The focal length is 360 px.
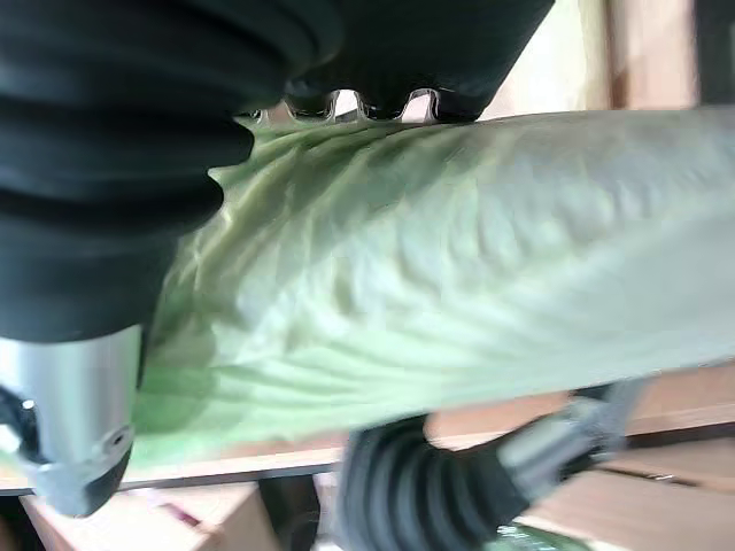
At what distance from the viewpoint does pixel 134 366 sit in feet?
0.233

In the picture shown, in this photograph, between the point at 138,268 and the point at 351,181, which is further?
the point at 351,181

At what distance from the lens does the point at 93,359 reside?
0.063 m

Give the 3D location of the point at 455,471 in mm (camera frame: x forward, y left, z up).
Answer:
(169, -49, -82)

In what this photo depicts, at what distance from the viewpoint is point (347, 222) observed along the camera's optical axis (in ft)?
0.284

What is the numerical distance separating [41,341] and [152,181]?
0.032 m

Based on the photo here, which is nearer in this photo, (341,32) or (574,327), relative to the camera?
(341,32)

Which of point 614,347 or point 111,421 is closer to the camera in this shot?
point 111,421

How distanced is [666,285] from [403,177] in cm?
6.4

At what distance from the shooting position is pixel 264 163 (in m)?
0.094

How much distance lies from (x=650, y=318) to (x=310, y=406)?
85 millimetres

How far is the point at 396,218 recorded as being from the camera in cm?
8.4

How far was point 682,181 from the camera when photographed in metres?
0.075

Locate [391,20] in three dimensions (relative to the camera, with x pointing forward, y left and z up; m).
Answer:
(0.064, -0.007, 0.048)

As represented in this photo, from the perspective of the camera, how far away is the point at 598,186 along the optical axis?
0.077 m

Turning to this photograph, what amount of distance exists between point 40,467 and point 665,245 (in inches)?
5.06

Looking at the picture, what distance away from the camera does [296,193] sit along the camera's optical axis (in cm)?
9.2

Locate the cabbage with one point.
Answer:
(461, 264)
